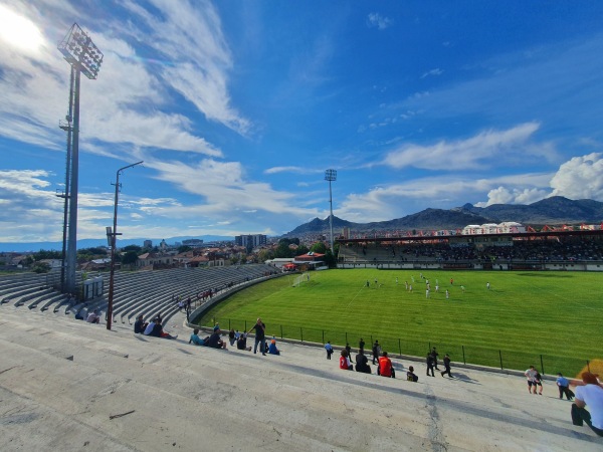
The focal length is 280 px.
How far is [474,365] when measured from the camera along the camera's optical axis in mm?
15789

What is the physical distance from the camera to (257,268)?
6556cm

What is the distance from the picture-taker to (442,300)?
31.1 m

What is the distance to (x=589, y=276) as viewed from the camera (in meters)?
44.9

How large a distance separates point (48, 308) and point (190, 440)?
75.9 ft

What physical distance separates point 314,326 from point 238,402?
2088 centimetres

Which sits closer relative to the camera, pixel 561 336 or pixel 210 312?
pixel 561 336

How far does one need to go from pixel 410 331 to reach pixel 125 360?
20.7 metres

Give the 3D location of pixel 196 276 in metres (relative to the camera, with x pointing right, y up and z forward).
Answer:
(-17.26, -8.34, 46.75)

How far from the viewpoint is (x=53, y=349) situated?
6223 millimetres

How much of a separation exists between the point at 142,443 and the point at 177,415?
0.54m

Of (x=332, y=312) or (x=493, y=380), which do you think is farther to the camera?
(x=332, y=312)

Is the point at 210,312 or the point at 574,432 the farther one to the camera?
the point at 210,312

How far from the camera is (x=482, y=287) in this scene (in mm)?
37562

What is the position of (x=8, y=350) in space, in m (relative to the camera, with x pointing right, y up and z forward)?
(-5.87, -2.49, 5.70)

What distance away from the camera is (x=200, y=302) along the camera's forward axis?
32.4 meters

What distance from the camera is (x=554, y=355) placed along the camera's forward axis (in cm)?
1658

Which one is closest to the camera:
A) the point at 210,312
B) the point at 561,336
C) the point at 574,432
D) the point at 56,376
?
the point at 574,432

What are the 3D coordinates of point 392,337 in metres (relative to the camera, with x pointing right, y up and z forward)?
(6.56, -8.08, 20.52)

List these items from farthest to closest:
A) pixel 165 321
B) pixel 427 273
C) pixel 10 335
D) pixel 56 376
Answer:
pixel 427 273 > pixel 165 321 > pixel 10 335 > pixel 56 376

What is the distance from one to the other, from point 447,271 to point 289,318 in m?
43.6

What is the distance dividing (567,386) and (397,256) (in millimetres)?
67198

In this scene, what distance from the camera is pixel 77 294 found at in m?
24.4
